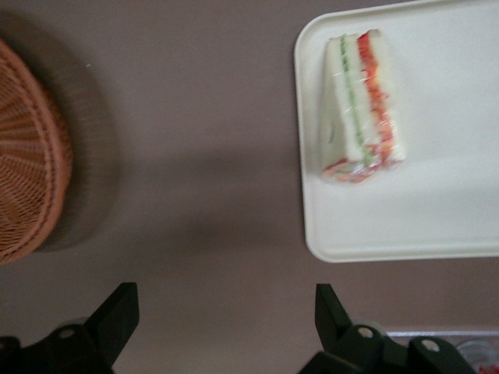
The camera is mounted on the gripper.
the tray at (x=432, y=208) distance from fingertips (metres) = 0.280
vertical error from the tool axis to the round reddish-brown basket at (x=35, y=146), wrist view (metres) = up: 0.072
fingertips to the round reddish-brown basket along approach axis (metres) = 0.208
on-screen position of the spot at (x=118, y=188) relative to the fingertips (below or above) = above
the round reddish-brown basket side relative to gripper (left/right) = left
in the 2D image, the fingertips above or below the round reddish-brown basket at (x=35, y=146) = below
